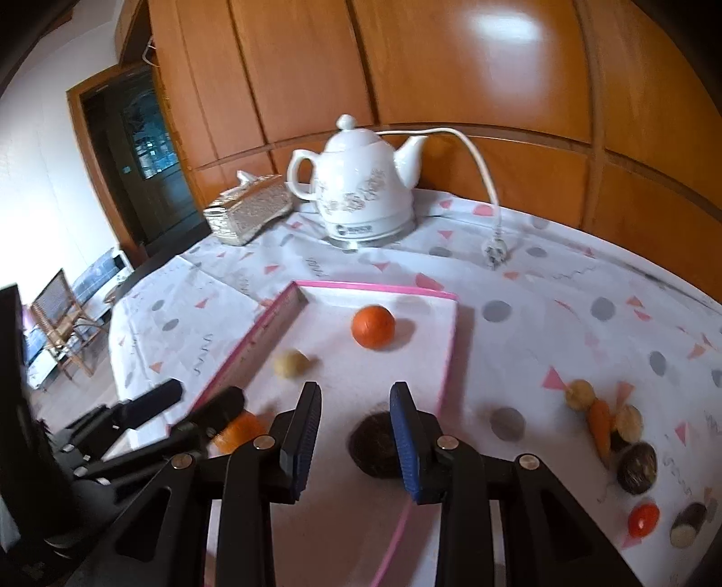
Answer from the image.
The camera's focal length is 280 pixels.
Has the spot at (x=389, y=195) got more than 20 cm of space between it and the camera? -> yes
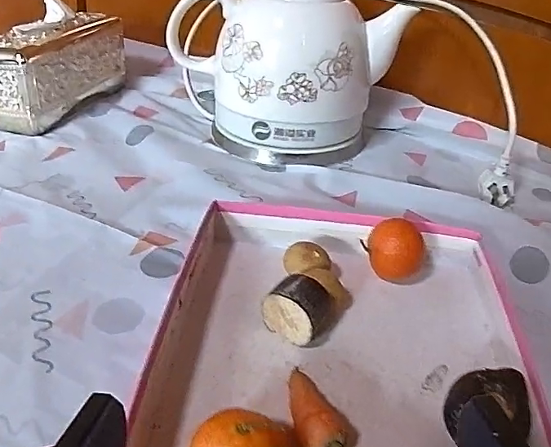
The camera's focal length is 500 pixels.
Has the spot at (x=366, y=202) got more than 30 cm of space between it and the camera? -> yes
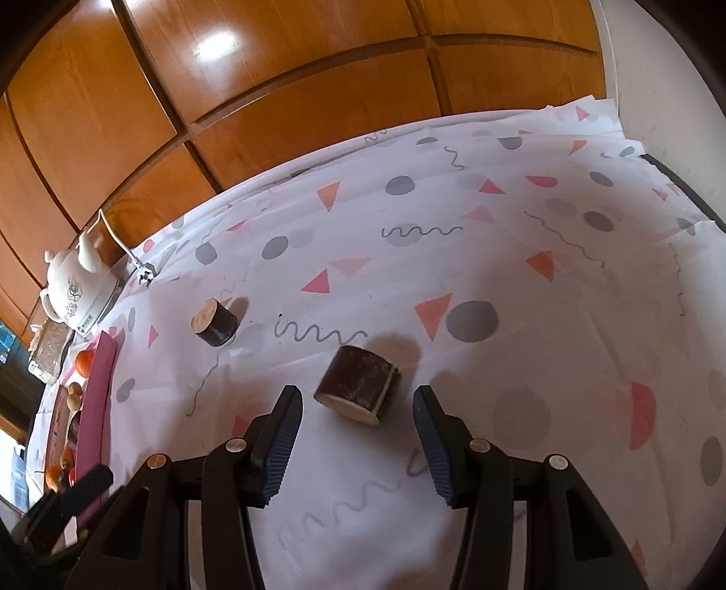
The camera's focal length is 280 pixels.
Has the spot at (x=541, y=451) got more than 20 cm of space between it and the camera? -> no
